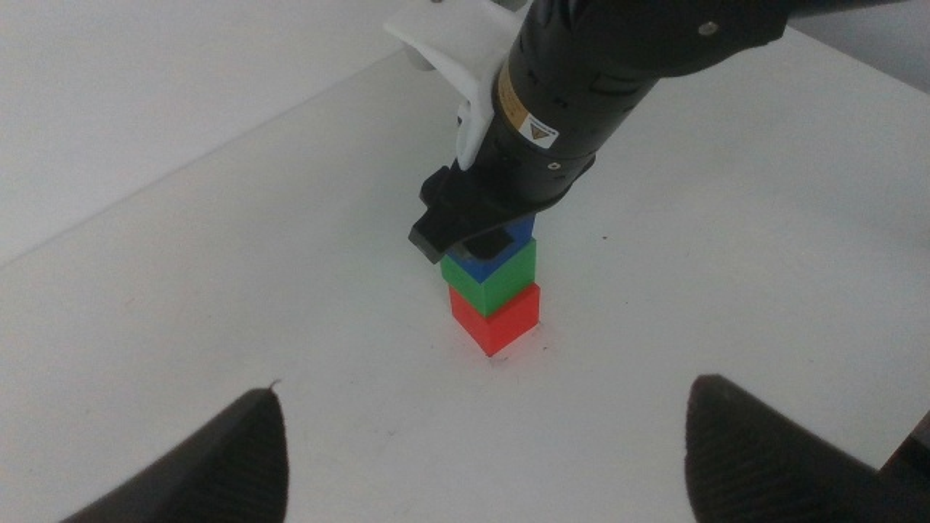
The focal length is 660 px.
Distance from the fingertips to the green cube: 333 millimeters.
